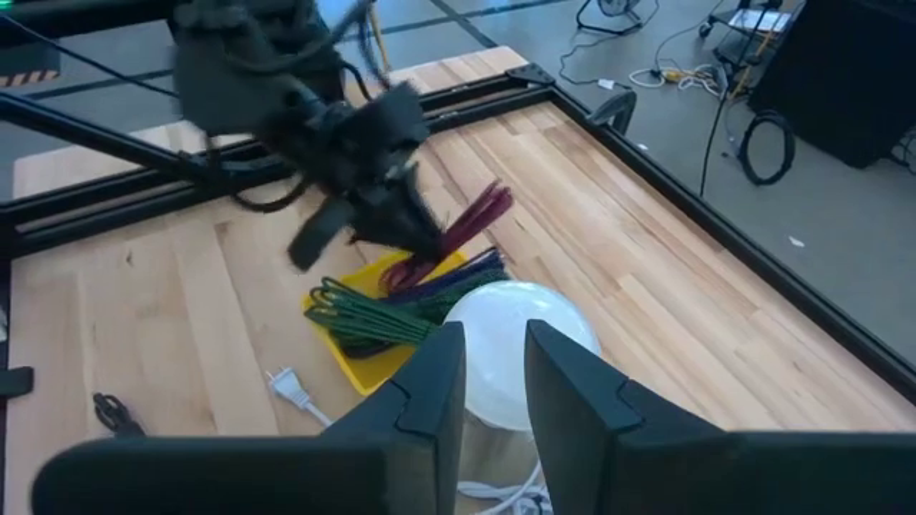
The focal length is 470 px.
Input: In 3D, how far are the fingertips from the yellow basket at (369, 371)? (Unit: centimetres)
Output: It's 33.5 cm.
